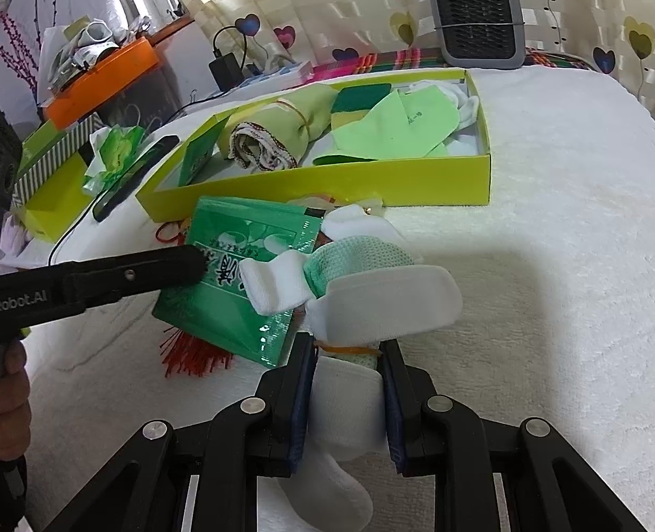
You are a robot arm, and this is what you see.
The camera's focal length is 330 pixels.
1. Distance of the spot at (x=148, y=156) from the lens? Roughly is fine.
Looks like 40 cm.
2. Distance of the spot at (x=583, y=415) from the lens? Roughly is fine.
Looks like 8 cm.
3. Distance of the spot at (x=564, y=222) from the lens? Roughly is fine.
Looks like 14 cm.
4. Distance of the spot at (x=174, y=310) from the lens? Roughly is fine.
Looks like 16 cm.
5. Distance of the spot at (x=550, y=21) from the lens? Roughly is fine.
Looks like 32 cm.
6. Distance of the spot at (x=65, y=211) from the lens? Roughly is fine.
Looks like 43 cm.
